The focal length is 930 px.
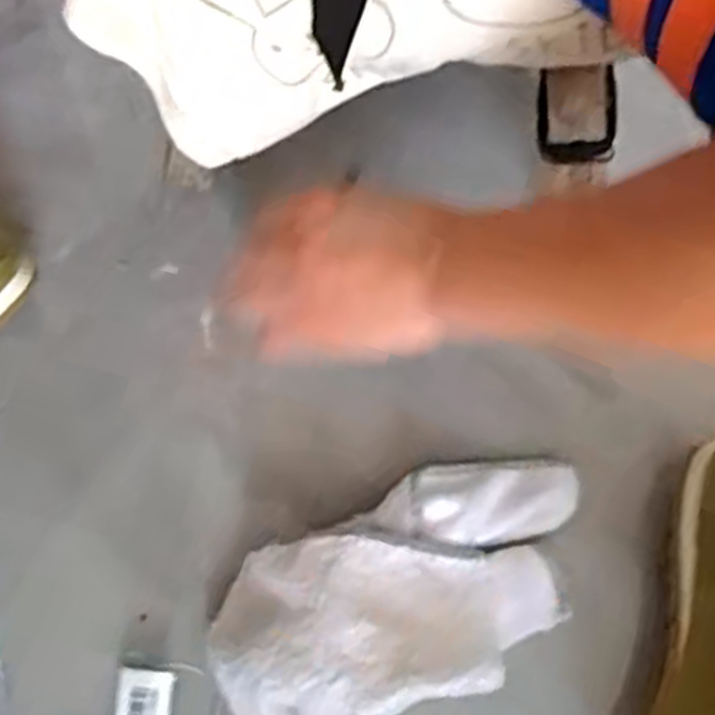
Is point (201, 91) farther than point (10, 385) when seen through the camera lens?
No

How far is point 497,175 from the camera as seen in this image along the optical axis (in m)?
0.605

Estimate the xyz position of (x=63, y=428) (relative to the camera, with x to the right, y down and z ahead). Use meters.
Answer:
(-0.171, 0.041, 0.536)

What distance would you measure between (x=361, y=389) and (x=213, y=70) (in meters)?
0.202

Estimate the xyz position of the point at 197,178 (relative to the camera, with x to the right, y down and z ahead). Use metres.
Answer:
(-0.101, -0.113, 0.574)

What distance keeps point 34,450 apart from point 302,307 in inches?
7.91

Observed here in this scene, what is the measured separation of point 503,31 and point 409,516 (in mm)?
244

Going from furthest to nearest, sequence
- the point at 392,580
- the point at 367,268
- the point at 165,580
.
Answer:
the point at 165,580 → the point at 392,580 → the point at 367,268

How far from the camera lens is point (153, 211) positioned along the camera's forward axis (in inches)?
22.70

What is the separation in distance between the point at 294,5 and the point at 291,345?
0.159 meters

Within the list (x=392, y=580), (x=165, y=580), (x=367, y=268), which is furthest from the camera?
(x=165, y=580)

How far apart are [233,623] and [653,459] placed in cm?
25.4

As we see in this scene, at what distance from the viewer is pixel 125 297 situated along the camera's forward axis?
1.837ft

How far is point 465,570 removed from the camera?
0.490 m

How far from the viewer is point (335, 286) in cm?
42.7

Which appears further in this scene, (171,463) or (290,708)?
(171,463)

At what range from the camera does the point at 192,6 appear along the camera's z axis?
0.408m

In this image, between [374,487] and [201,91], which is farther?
[374,487]

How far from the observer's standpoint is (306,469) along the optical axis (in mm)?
530

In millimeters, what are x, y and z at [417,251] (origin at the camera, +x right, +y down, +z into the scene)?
(26, -46, 403)

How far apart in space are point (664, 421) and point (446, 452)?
132 millimetres

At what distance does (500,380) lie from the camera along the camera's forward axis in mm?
542

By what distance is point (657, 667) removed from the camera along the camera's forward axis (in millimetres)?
482
